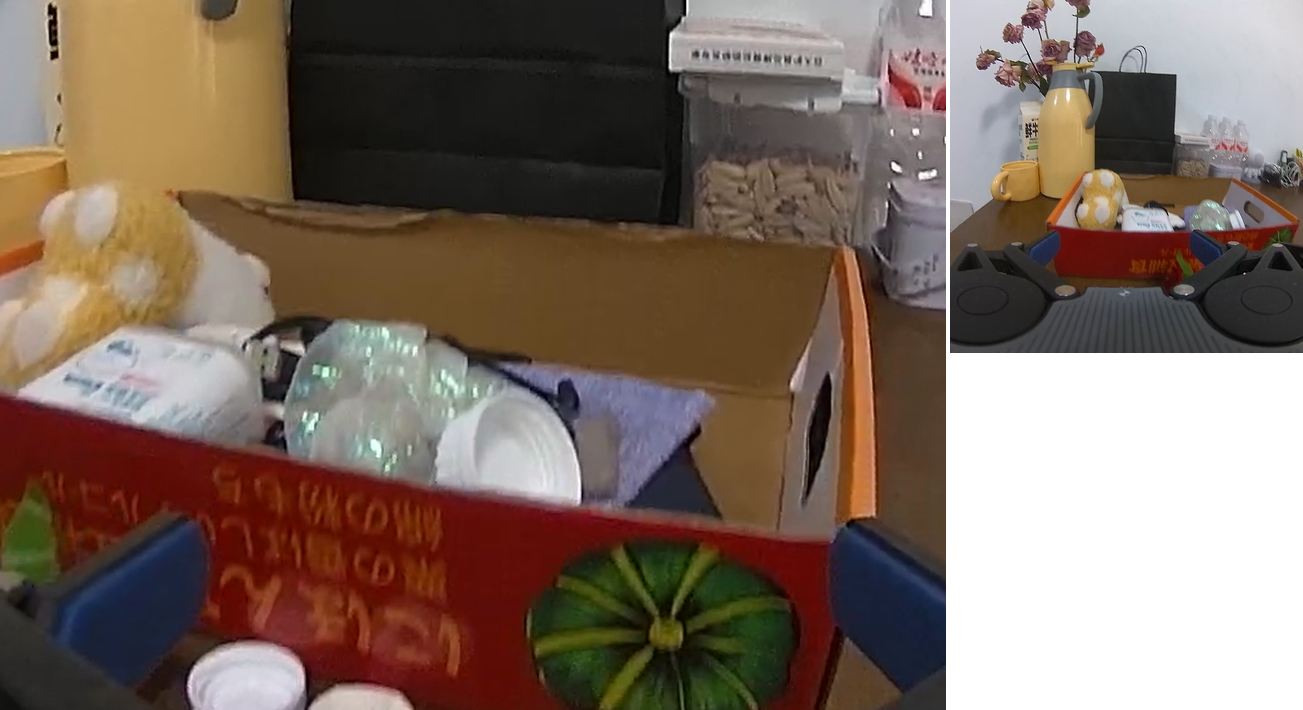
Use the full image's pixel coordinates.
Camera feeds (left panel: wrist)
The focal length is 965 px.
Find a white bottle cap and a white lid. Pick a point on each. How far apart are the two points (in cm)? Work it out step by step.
White bottle cap: at (246, 691), depth: about 21.6 cm
White lid: at (511, 447), depth: about 24.7 cm
Difference in the image plane: about 8.7 cm
Depth difference = 24.7 - 21.6 = 3.1 cm
Distance = sqrt(difference in the image plane^2 + depth difference^2) = sqrt(8.7^2 + 3.1^2) = 9.2 cm
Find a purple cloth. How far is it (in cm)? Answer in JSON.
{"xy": [650, 399], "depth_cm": 31.3}
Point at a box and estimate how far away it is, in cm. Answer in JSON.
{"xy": [392, 607], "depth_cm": 21.6}
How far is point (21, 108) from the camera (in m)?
0.836
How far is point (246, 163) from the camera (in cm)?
53.0
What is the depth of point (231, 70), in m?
0.507
